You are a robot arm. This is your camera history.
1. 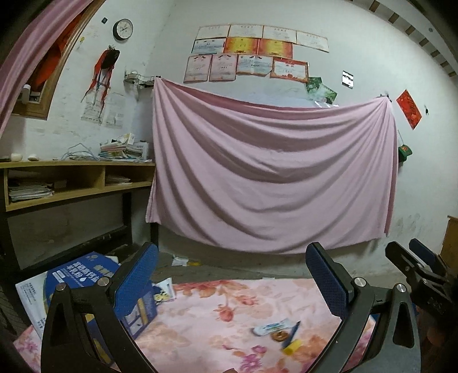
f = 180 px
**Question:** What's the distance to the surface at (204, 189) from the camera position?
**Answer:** 106 centimeters.

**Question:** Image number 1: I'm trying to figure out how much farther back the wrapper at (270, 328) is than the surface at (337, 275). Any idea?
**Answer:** 15 centimeters.

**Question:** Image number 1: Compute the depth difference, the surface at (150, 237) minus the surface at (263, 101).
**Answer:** 21 centimeters.

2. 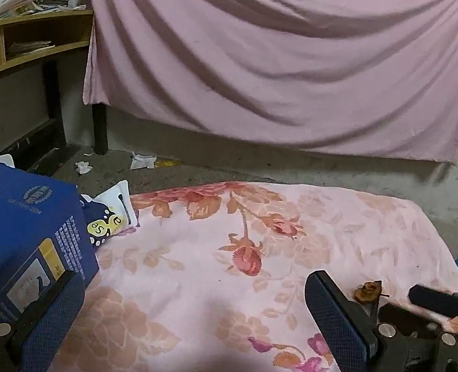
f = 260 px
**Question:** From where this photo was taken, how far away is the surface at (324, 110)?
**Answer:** 94 centimeters.

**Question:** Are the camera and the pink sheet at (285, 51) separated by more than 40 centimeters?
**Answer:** Yes.

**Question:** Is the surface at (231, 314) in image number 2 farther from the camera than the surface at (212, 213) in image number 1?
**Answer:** No.

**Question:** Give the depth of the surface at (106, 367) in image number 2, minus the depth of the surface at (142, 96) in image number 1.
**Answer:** -106 centimeters.

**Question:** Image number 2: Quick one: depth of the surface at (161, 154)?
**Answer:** 121 centimeters.

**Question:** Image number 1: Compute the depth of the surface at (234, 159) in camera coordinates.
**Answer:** 106 centimeters.

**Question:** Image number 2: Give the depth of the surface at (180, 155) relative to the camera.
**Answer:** 121 centimeters.

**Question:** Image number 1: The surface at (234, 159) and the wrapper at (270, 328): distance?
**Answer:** 94 centimeters.

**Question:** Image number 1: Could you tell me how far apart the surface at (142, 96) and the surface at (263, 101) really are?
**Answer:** 97 centimeters.

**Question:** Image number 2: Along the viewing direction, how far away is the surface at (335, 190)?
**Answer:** 31 centimeters.

